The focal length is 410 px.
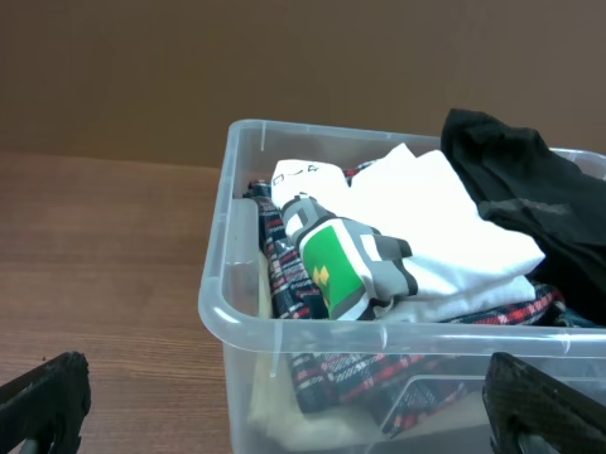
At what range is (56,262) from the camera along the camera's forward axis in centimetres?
38.0

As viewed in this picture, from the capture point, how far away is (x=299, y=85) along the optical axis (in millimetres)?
560

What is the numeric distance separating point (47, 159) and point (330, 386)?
0.55m

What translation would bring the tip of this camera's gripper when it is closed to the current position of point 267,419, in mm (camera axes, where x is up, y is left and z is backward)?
(-76, 16, -137)

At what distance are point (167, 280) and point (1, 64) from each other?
392 millimetres

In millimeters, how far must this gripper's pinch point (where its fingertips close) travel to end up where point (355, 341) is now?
69

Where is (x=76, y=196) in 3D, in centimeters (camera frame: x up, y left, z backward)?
(3.8, 27.9, -49.3)

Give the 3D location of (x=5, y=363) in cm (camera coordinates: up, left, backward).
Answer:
(-9.7, 21.0, -27.9)

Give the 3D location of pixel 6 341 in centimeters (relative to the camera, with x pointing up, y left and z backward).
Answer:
(-8.5, 22.1, -29.5)

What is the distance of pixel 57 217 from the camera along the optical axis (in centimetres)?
44.6

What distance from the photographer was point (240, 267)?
8.47 inches

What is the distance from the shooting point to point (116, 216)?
465 mm

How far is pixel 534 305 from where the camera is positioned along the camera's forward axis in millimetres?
249

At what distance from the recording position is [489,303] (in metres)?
0.24

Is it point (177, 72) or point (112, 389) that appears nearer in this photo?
point (112, 389)

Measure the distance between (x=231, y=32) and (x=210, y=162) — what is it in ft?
0.60

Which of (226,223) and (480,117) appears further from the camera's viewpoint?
(480,117)

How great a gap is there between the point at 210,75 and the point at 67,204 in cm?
24.4

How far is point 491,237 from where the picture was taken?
9.89 inches

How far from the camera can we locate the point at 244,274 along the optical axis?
22.2 centimetres

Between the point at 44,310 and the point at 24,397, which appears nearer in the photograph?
the point at 24,397

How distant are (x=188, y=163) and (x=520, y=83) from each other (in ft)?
1.60

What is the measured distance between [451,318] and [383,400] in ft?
0.20

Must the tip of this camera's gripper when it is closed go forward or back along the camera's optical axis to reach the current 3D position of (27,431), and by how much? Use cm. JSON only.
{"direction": "back", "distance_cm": 2.3}

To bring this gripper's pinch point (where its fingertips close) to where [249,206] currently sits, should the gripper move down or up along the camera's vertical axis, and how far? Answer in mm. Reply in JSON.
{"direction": "up", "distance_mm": 49}

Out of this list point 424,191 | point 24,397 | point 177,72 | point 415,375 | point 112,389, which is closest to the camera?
point 24,397

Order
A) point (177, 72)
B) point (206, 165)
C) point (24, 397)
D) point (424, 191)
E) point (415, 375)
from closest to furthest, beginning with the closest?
point (24, 397) < point (415, 375) < point (424, 191) < point (177, 72) < point (206, 165)
